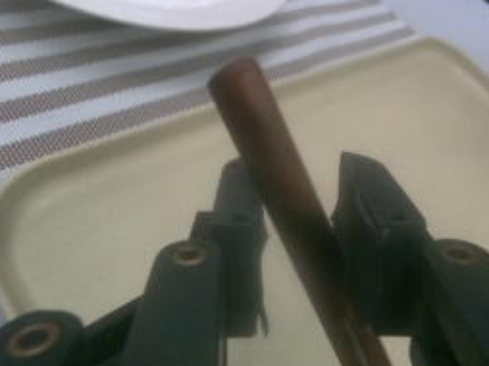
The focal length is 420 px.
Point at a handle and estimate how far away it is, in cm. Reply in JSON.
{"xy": [276, 164], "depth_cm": 8.3}
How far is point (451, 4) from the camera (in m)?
0.467
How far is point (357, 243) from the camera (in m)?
0.083
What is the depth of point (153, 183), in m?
0.182
